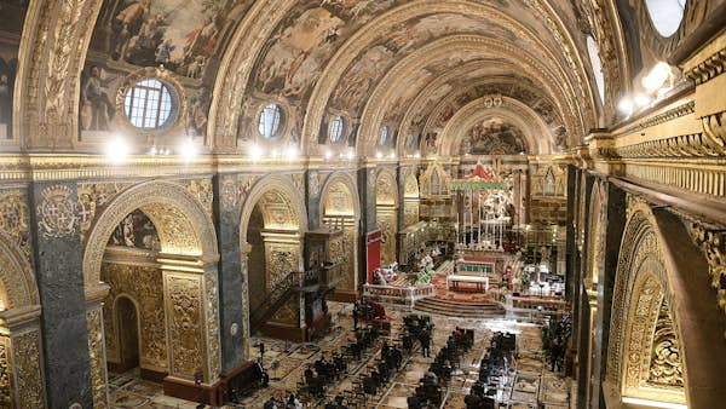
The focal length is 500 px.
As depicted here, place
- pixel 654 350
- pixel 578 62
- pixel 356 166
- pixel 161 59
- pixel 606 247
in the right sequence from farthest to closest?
1. pixel 356 166
2. pixel 161 59
3. pixel 578 62
4. pixel 606 247
5. pixel 654 350

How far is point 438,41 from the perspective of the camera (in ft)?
70.3

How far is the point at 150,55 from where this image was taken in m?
11.8

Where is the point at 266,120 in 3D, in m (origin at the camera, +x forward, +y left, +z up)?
(17.47, 3.37, 2.94)

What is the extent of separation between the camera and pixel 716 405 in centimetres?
240

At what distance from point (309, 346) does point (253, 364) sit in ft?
11.3

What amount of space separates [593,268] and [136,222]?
1329 centimetres

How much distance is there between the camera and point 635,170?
493 cm

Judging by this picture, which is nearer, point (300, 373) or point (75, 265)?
point (75, 265)

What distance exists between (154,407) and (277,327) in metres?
6.15

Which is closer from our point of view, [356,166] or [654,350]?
[654,350]

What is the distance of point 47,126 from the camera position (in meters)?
9.77

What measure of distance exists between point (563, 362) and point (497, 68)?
17.2 metres

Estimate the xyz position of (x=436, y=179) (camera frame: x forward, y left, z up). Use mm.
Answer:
(34969, -5131, 1739)

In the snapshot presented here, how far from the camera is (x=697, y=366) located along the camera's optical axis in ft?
8.13

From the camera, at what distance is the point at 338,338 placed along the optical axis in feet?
65.6

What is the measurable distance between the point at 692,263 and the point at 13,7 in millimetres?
10470

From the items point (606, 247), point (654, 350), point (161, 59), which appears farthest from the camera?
point (161, 59)

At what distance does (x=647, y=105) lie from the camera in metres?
3.85

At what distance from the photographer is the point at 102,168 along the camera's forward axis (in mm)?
11055

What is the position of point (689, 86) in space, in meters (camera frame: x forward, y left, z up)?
(2.74, -1.79, 0.65)

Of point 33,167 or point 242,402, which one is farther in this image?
point 242,402

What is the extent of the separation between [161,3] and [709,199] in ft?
37.6
